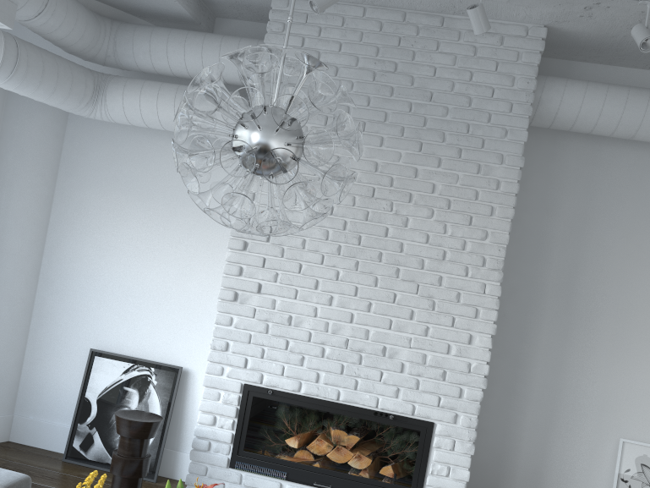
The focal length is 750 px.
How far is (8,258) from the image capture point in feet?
17.2

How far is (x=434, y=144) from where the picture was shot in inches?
174

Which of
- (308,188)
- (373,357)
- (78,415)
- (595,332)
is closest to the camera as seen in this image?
(308,188)

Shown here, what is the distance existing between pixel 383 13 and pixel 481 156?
1047 millimetres

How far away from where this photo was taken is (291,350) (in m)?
4.48

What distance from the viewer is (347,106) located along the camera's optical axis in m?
4.52

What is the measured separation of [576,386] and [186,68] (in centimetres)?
324

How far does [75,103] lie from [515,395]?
11.1 ft

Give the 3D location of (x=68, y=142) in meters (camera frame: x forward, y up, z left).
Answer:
(5.46, 0.73, 1.85)

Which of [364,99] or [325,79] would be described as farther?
[364,99]

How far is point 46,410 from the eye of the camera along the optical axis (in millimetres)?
5362

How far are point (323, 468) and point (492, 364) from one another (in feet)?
4.26

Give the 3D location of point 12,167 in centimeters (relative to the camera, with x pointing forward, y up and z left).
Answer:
(523, 53, 217)

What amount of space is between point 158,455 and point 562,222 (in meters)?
3.09

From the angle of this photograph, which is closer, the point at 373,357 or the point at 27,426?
the point at 373,357

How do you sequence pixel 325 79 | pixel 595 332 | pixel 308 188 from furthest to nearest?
pixel 595 332 → pixel 325 79 → pixel 308 188

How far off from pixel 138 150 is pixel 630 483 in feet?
13.0

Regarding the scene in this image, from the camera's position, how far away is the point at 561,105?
4.42 meters

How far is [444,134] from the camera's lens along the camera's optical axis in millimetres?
4415

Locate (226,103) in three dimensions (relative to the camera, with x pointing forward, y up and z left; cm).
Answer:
(211, 39, 27)

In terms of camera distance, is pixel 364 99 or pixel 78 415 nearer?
pixel 364 99

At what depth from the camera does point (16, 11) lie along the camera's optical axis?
4091 millimetres

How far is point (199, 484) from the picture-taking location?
4529mm
